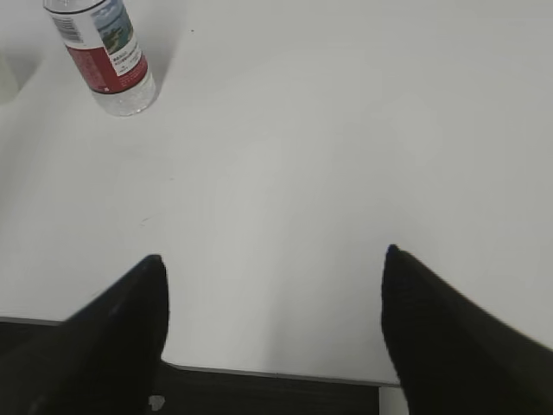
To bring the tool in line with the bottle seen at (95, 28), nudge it left.
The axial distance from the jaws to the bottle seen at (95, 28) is 0.30 m.
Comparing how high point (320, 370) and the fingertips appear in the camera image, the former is lower.
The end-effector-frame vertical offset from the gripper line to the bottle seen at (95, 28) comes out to 0.05 m up.
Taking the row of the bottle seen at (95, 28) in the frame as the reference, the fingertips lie below it.
